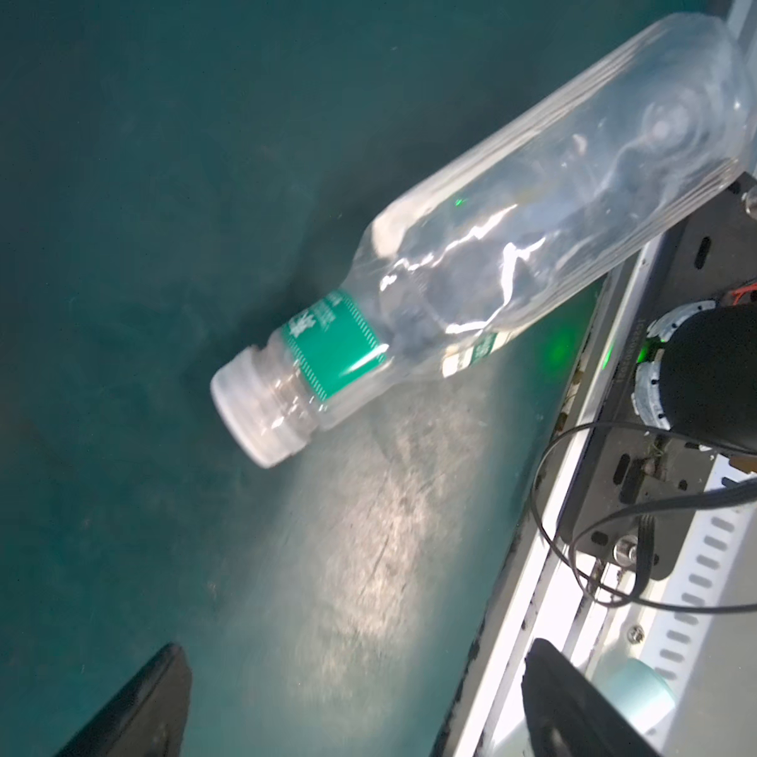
1. Which way is the bottle, left or right of the gripper jaws?
right
2. From the end effector's own viewpoint, up or down to point at the bottle?
up
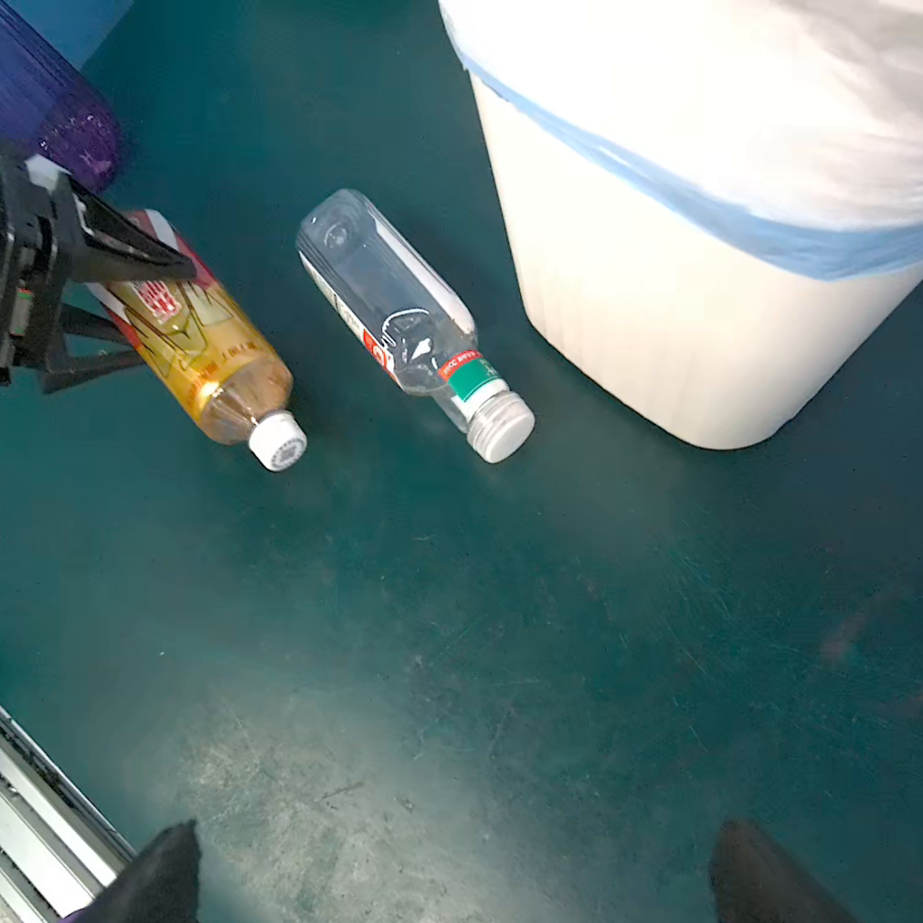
3. Which way is the off-white bin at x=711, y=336, left or right of the gripper jaws?
right
4. From the end effector's own viewpoint, up or down to point at the off-white bin?
up
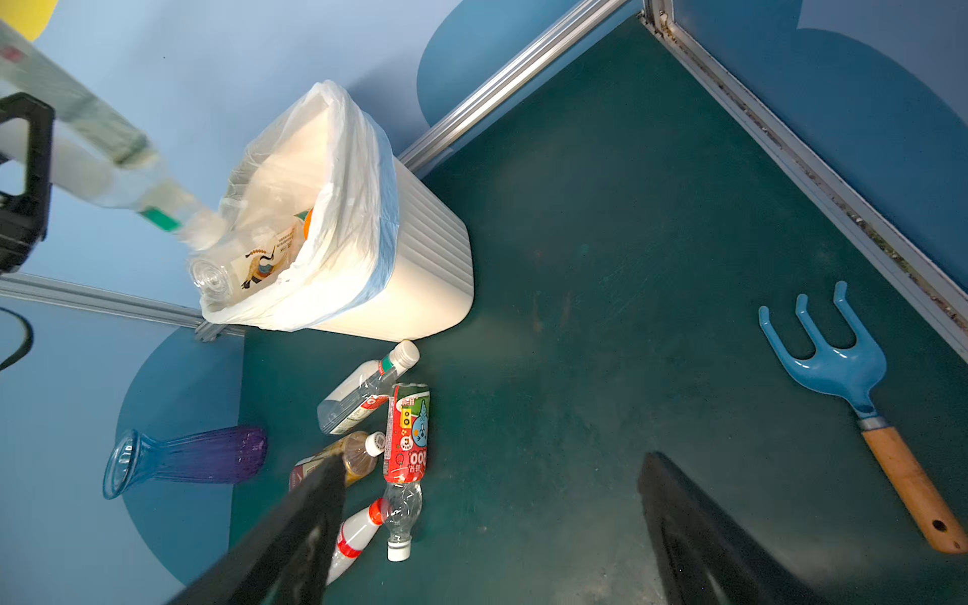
5. Which way is the off-white bin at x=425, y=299, left or right of the gripper jaws?
left
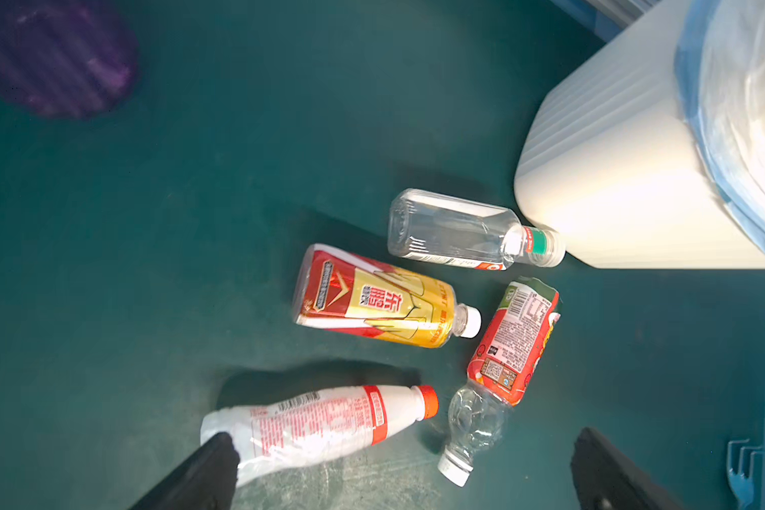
6. Which way is the bottle at x=444, y=229, left or right of the gripper jaws?
right
